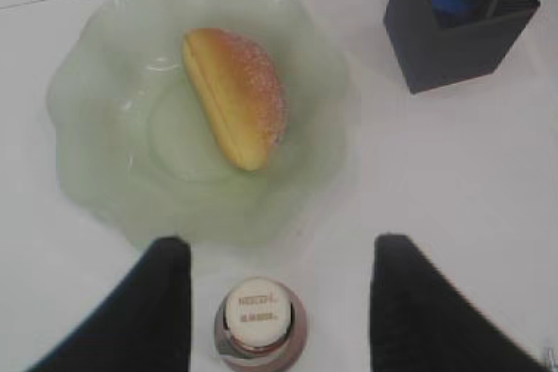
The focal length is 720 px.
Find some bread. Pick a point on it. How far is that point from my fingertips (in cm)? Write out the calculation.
Where the fingertips would meet: pixel (282, 288), depth ≈ 12.0 cm
Bread: pixel (234, 97), depth ≈ 50.5 cm
Ahead = object depth − fingertip depth = 50.5 − 12.0 = 38.5 cm
Right of the fingertips ≈ -2.7 cm
Down from the fingertips ≈ -3.2 cm
Distance = √(ahead² + right² + down²) = √(38.5² + (-2.7)² + (-3.2)²) = 38.7 cm
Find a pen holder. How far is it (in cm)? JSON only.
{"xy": [458, 6], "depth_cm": 55.4}
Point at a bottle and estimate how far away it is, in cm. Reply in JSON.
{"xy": [260, 325], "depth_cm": 34.9}
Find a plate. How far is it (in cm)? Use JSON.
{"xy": [99, 124], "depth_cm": 53.1}
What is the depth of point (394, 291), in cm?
9.9
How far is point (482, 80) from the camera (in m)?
0.576
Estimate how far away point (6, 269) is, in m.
0.523
